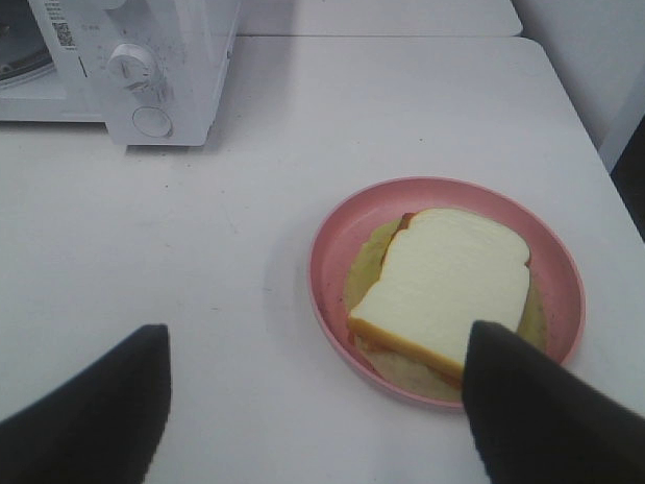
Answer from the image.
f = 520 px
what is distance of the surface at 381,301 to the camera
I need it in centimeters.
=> 36.1cm
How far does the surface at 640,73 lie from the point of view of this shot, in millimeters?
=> 508mm
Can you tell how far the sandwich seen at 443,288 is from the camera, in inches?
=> 14.5in
